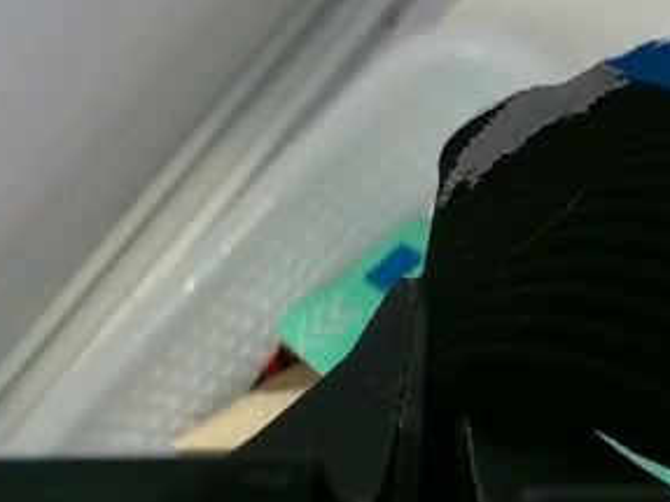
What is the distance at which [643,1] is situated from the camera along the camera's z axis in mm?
410

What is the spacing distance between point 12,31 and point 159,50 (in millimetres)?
91

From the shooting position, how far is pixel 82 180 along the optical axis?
0.432 meters

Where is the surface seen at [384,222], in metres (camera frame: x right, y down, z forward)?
(0.021, -0.012, 0.391)

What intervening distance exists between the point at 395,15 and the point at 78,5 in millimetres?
164

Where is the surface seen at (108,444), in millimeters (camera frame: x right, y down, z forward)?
(-86, 74, 367)

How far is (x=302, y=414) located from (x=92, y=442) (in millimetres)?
283

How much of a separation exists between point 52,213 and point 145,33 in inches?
3.90

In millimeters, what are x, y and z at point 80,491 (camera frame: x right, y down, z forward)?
(-9, 9, 36)

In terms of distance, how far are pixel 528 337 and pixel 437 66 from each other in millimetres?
229

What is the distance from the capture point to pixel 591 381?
9.6 centimetres

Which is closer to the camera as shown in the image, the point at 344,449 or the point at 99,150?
the point at 344,449

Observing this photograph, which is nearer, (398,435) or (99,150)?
(398,435)

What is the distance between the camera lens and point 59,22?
13.27 inches

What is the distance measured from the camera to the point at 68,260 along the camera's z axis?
45.5 centimetres

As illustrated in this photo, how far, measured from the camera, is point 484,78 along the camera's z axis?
321 millimetres

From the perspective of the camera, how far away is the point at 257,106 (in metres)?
0.461

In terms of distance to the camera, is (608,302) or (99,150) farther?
(99,150)

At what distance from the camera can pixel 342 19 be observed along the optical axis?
458 millimetres

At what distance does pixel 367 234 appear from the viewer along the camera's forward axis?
0.388m
